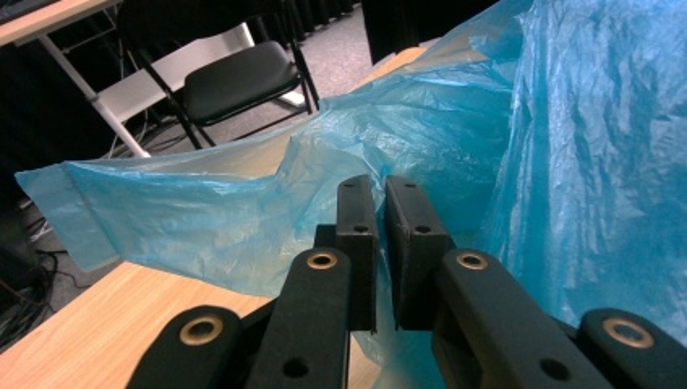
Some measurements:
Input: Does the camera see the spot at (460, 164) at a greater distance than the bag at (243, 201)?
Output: no
